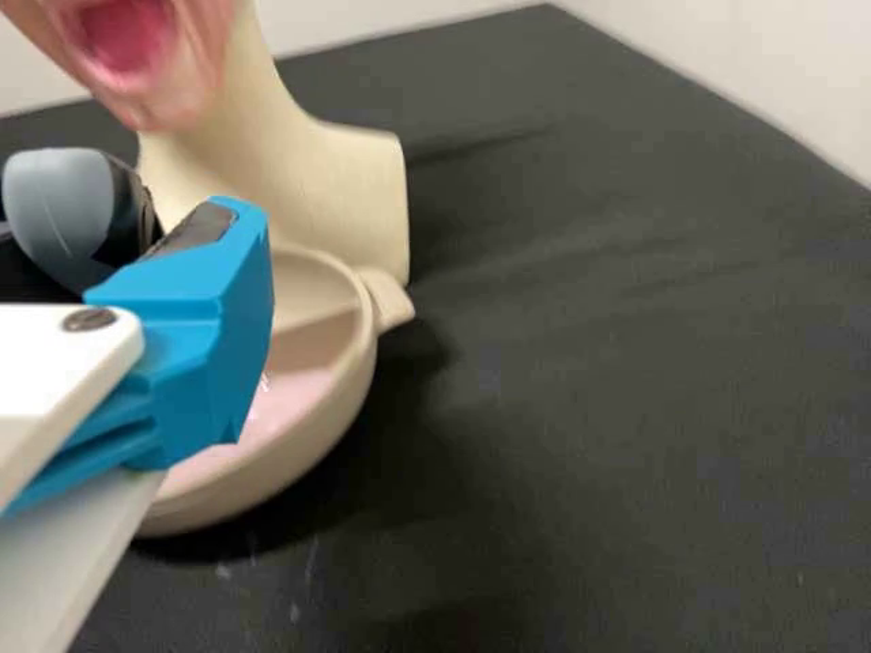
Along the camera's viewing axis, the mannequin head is 26 centimeters out.
